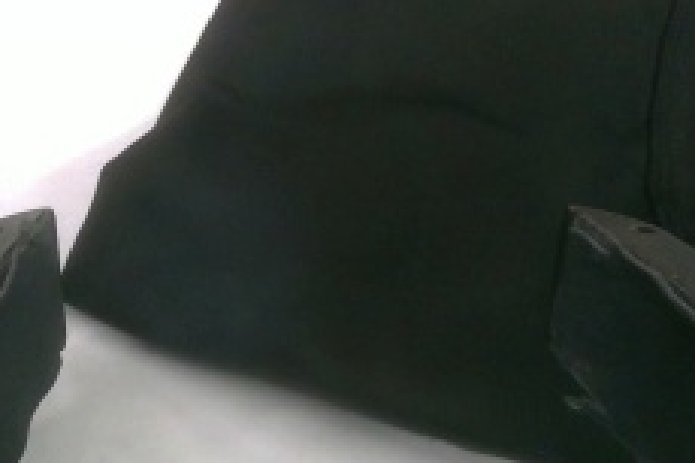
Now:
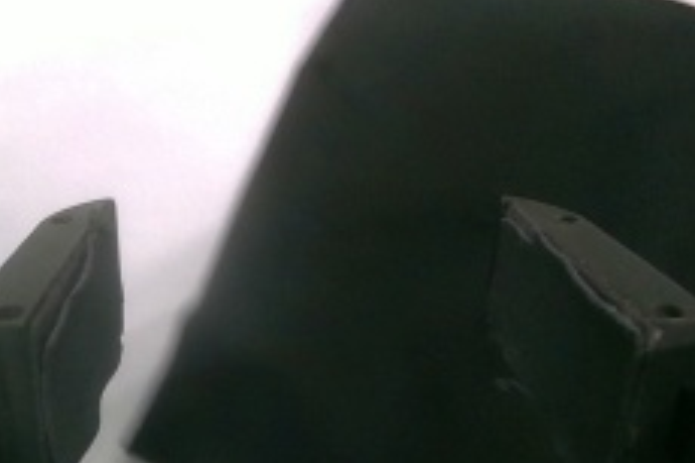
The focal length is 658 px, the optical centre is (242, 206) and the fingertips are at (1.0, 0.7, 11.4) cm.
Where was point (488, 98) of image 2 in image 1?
out of view
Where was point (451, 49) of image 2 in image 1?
out of view
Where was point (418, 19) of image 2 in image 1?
out of view
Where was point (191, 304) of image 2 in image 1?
[123, 163]
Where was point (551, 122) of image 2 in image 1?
[478, 10]
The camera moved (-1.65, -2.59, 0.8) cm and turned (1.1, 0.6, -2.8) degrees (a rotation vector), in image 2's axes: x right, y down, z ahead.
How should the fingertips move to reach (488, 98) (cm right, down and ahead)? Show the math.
Same point in image 1: out of view, so can't triangulate
Depth by eye ≈ 18.0 cm
Right of the camera = (x − centre x) × depth ÷ focal length = (488 − 242) × 18.0 ÷ 658 = 6.7 cm
Down from the camera = (y − centre y) × depth ÷ focal length = (98 − 206) × 18.0 ÷ 658 = -3.0 cm
From the fingertips = (right, down, depth) − fingertips = (6.7, -3.0, 18.0) − (1.0, 0.7, 11.4) = (5.7, -3.7, 6.6) cm
Would closing now pinch that exact spot? no
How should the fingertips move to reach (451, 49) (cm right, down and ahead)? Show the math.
Same point in image 1: out of view, so can't triangulate
Depth by eye ≈ 18.5 cm
Right of the camera = (x − centre x) × depth ÷ focal length = (451 − 242) × 18.5 ÷ 658 = 5.9 cm
Down from the camera = (y − centre y) × depth ÷ focal length = (49 − 206) × 18.5 ÷ 658 = -4.4 cm
From the fingertips = (right, down, depth) − fingertips = (5.9, -4.4, 18.5) − (1.0, 0.7, 11.4) = (4.9, -5.1, 7.1) cm
Would closing now pinch that exact spot? no
